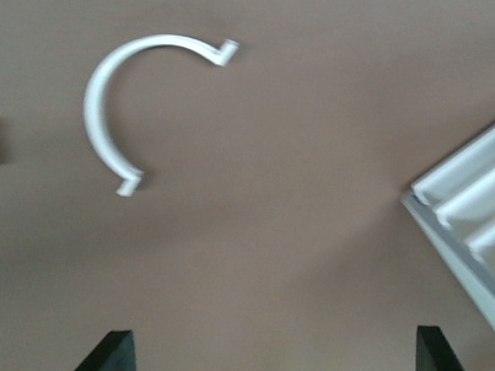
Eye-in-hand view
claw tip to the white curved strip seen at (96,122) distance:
388 millimeters
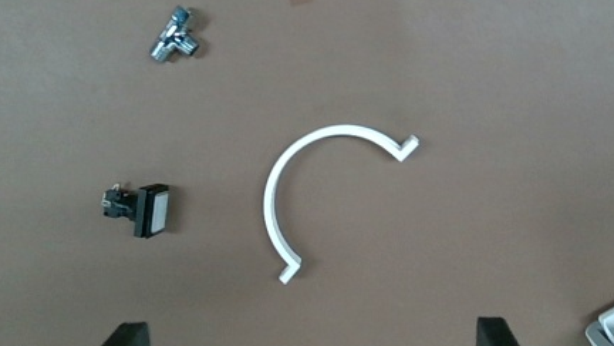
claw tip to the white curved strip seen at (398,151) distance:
390 millimeters
